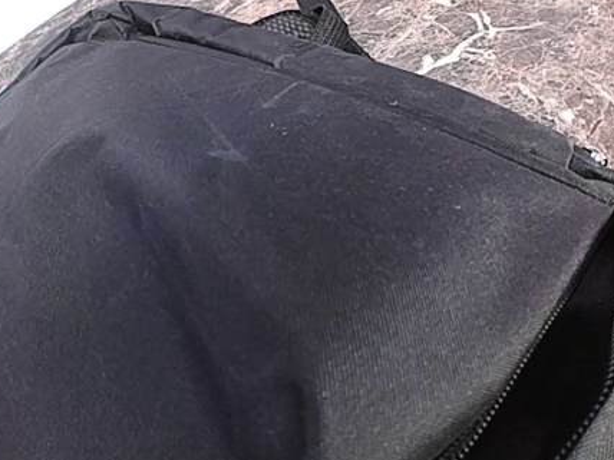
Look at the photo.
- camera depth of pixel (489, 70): 29 centimeters
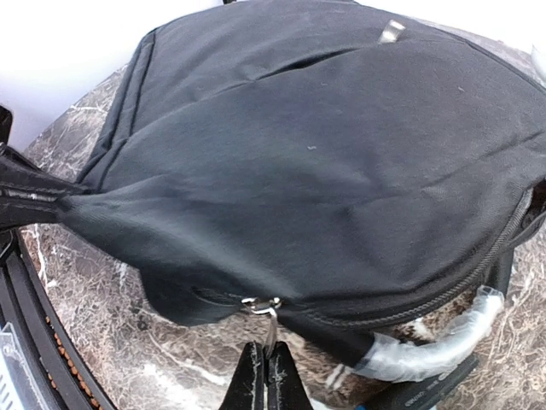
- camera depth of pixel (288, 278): 9 centimeters
